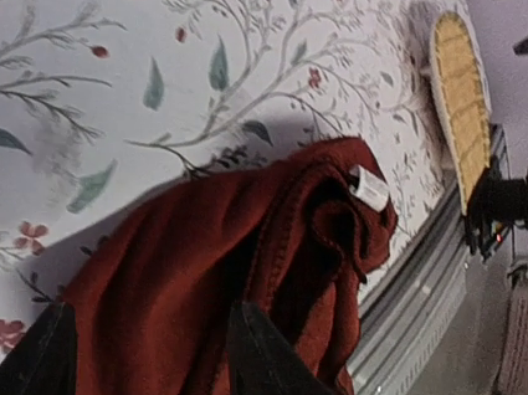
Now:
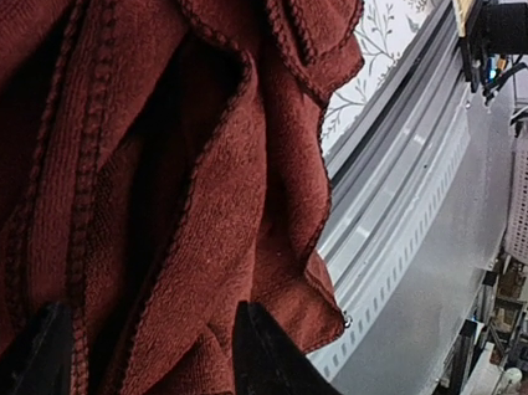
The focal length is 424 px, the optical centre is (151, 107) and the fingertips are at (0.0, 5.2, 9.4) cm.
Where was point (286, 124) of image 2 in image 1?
[344, 289]
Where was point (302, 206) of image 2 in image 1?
[345, 337]
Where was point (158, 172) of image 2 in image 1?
[278, 312]
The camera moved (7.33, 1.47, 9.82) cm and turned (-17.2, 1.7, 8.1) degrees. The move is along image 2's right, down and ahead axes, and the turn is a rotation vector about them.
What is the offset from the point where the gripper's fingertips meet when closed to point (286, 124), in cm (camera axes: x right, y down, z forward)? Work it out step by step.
Match in image 1: (344, 289)
Lens distortion: too large to triangulate
Depth by eye ~ 14.7 cm
Right of the camera = (x - centre x) * depth / focal length = (286 - 151) * 14.7 / 424 = 4.7 cm
Down from the camera = (y - centre y) * depth / focal length = (124 - 107) * 14.7 / 424 = 0.6 cm
Offset = (right, down, depth) - fingertips = (4.7, 0.6, 14.7) - (0.0, 5.2, 9.4) = (4.7, -4.6, 5.3) cm
If I closed now, would that point be between the fingertips? no
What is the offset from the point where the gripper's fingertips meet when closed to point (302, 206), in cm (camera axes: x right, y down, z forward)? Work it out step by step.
Match in image 1: (345, 337)
Lens distortion: too large to triangulate
Depth by eye ~ 15.9 cm
Right of the camera ~ 6.0 cm
Down from the camera ~ 4.0 cm
Offset = (right, down, depth) - fingertips = (6.0, 4.0, 15.9) - (0.0, 5.2, 9.4) = (6.0, -1.2, 6.5) cm
If I closed now, would that point be between the fingertips? no
